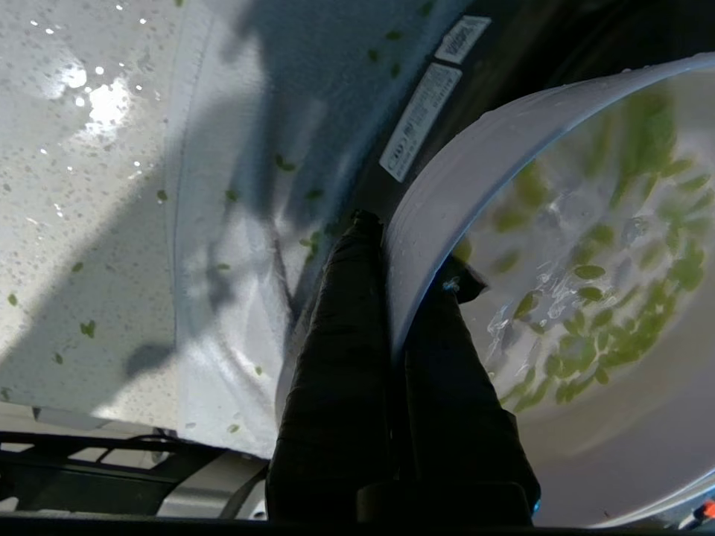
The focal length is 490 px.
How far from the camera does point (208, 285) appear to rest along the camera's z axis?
334mm

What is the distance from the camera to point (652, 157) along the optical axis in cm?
15.0

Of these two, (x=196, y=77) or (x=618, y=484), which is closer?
(x=618, y=484)

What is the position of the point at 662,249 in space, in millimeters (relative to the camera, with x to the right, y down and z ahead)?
(102, -6, 166)

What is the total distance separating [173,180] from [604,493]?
0.268m

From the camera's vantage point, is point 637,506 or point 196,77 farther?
point 196,77

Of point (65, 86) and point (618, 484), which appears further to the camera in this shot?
point (65, 86)

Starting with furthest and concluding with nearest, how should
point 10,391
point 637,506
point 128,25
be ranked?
point 10,391 > point 128,25 > point 637,506

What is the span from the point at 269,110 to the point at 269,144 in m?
0.021

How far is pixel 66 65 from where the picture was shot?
0.243 meters

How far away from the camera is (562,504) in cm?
16.2

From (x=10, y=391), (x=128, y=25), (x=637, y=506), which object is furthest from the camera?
(x=10, y=391)

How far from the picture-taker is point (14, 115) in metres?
0.245

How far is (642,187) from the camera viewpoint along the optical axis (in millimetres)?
157

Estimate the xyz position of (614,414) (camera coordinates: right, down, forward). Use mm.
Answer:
(90, 51, 171)

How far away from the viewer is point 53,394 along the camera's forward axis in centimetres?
34.1

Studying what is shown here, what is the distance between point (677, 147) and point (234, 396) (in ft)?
1.128

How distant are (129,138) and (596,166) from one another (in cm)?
24.2

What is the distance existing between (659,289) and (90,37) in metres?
0.282

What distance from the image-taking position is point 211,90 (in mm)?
273

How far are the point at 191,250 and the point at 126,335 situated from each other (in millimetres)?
82

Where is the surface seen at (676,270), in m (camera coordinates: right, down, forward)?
(0.107, 0.001, 0.166)

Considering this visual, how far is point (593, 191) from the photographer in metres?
0.157
